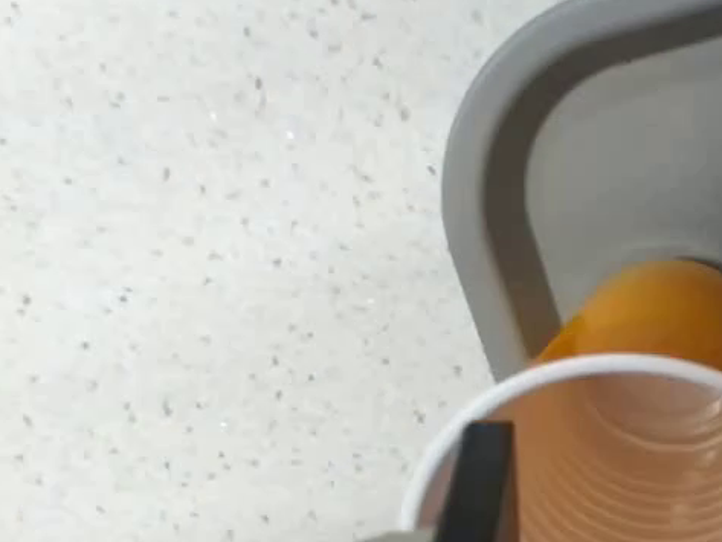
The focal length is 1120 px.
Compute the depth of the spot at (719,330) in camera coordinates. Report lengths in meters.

0.237 m.

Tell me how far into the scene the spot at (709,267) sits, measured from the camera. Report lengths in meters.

0.294 m.

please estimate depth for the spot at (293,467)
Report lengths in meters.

0.360 m.

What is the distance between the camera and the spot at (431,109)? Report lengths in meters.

0.312 m.

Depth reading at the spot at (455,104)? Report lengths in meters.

0.310 m.

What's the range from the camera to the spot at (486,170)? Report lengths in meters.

0.302 m.

